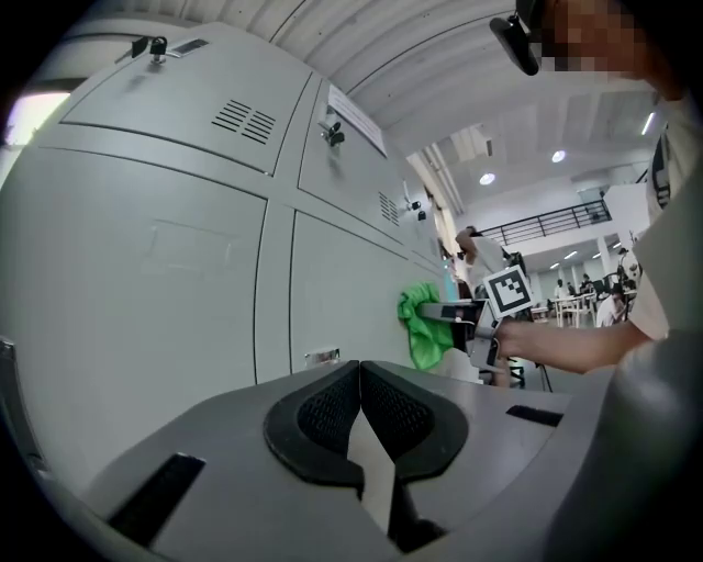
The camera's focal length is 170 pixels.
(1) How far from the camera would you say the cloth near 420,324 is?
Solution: approx. 29.4 cm
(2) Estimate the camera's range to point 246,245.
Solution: approx. 12.3 cm
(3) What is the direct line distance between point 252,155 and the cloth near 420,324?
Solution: approx. 35.3 cm
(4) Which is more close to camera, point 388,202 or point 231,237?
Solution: point 231,237
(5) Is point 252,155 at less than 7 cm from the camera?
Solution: no
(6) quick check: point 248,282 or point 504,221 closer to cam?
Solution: point 248,282
